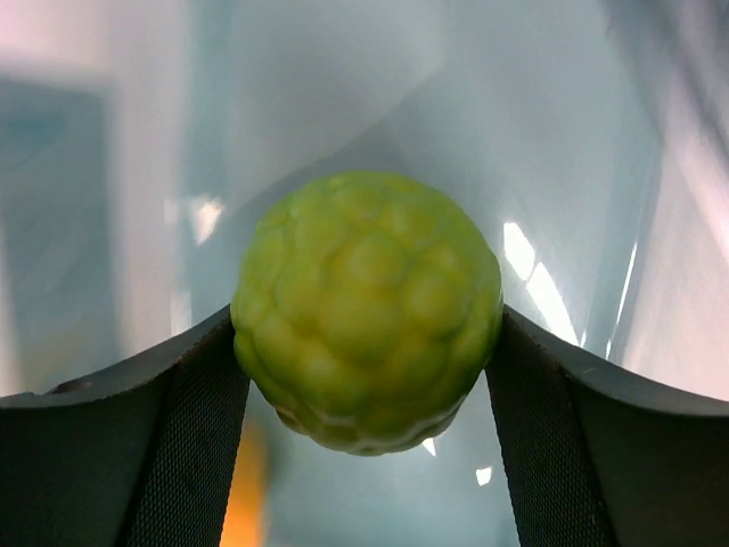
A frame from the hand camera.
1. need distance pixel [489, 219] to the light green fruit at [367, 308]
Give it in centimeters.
9.7
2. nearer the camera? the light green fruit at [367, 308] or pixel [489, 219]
light green fruit at [367, 308]
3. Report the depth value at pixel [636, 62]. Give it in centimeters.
15.8
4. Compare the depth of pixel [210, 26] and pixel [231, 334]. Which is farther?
pixel [210, 26]
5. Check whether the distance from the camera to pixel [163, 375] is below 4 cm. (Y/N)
N
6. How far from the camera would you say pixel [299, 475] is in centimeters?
20.8
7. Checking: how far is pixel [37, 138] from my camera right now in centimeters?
19.7
